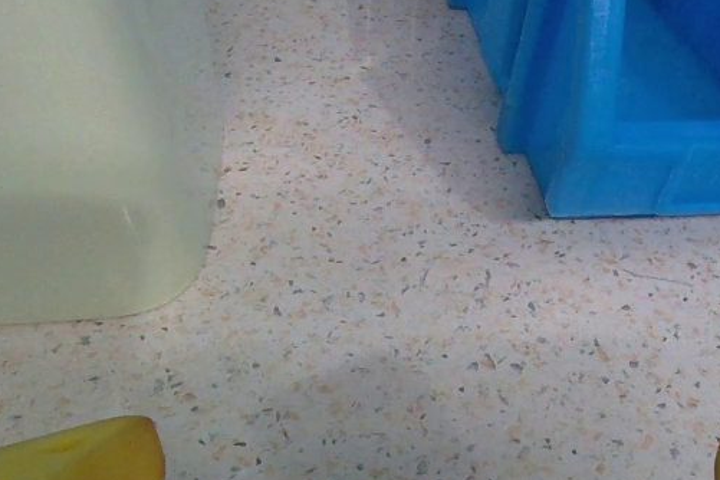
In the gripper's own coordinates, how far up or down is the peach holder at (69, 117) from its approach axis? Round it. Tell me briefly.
A correction of 4 centimeters up.

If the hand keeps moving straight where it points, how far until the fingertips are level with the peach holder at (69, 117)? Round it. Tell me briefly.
Around 5 centimeters forward.

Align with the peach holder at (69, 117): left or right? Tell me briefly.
From what I can see, left.

